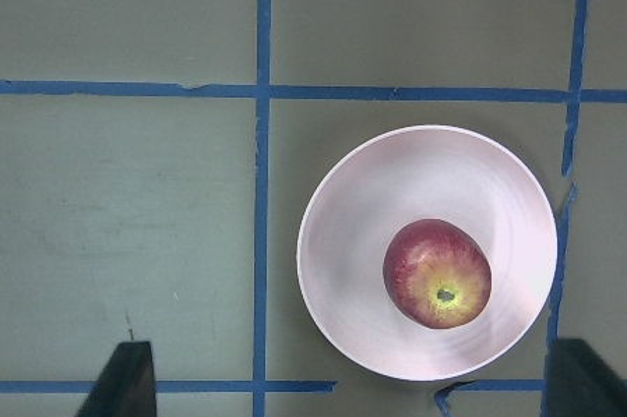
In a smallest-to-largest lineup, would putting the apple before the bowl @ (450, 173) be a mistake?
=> no
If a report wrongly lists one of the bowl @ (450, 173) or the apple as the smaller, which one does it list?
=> the bowl
